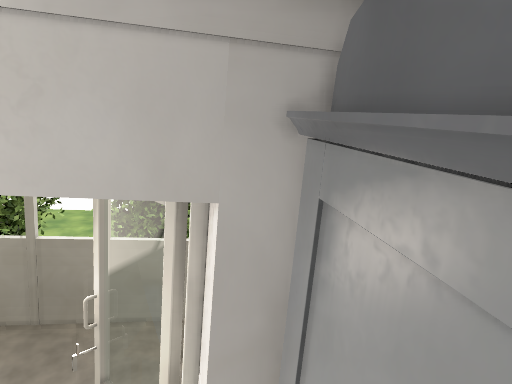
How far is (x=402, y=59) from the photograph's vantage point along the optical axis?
418 mm

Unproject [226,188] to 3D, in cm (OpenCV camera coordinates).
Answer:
(-5.4, -0.6, 65.5)

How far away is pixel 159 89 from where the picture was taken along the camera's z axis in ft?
1.952

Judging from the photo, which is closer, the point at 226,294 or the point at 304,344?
the point at 304,344

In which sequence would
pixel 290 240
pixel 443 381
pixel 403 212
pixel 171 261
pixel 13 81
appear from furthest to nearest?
pixel 171 261 > pixel 290 240 > pixel 13 81 > pixel 403 212 > pixel 443 381

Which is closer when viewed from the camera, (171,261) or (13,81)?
(13,81)

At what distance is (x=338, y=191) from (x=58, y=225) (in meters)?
6.959

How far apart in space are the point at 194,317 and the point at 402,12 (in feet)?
2.642

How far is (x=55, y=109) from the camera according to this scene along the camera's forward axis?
57.3 cm

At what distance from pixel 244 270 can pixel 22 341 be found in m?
3.529

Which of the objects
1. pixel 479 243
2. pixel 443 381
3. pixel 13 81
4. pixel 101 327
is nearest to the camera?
pixel 479 243

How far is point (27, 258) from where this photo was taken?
3343 millimetres

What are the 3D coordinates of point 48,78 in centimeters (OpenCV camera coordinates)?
(-32.7, -17.9, 56.1)

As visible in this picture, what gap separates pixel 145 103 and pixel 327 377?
0.503 meters

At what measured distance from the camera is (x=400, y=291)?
33.4cm

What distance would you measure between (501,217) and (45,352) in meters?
3.809

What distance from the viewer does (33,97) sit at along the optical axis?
563 millimetres

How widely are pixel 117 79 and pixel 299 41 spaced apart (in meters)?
0.312

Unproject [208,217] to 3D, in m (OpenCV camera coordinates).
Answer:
(-0.116, 0.062, 0.870)

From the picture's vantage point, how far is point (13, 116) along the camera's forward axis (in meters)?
0.564

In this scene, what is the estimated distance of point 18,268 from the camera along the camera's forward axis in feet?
11.015

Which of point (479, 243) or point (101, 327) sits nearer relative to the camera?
point (479, 243)

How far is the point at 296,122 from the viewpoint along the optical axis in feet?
1.933
